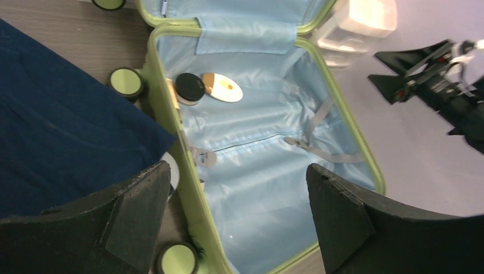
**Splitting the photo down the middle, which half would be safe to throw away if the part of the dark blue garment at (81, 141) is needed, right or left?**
right

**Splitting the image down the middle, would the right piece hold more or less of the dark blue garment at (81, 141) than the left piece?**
less

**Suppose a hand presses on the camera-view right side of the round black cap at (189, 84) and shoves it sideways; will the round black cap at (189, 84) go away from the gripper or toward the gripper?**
away from the gripper

